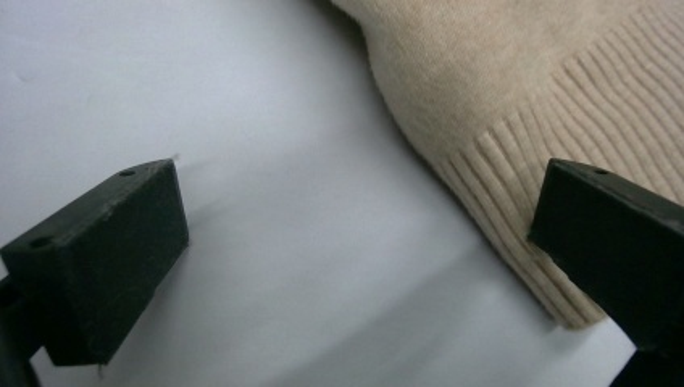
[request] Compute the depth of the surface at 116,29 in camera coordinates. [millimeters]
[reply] The distance from the camera to the surface at 116,29 is 117 mm.
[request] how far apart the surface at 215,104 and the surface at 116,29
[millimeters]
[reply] The actual distance between the surface at 215,104 and the surface at 116,29 is close to 44 mm.
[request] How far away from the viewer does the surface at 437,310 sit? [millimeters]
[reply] The range from the camera to the surface at 437,310 is 102 mm.
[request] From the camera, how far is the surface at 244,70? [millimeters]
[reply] The surface at 244,70 is at a depth of 121 mm.
